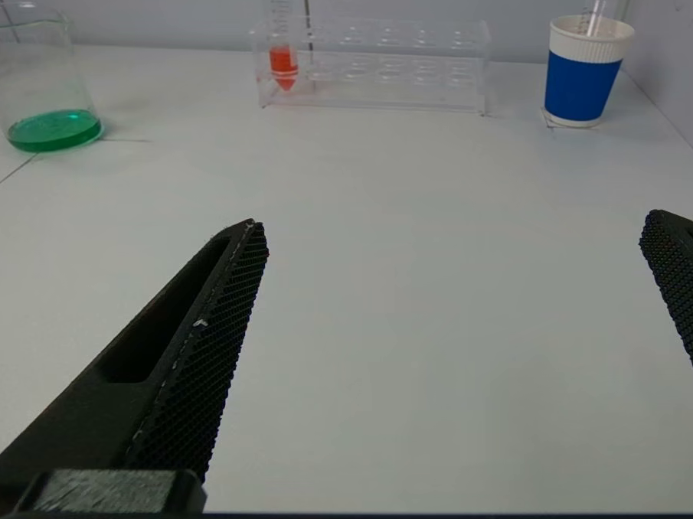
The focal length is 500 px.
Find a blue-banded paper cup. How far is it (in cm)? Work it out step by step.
Pixel: (583, 56)
Opposite edges: (584, 127), (591, 36)
Size in the image = sqrt((591 - 584)**2 + (127 - 36)**2) = 91 px
Real size ~ 9.0 cm
Depth = focal length * real size / size in the image = 500 * 9.0 / 91 = 49.5 cm
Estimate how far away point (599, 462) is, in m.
0.225
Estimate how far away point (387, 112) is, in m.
0.515
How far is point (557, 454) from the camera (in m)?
0.228
